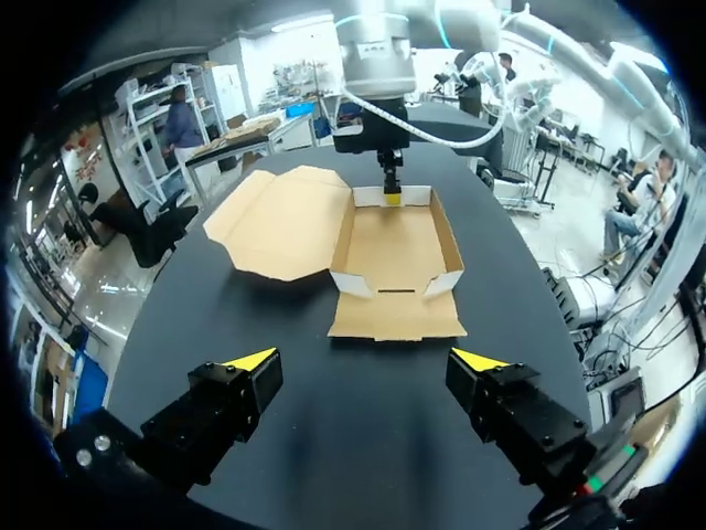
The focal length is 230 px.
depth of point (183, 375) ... 8.3 inches
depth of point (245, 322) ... 10.5 inches
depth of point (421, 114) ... 45.2 inches
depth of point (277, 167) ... 25.0 inches
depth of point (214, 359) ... 9.1 inches
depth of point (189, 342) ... 9.7 inches
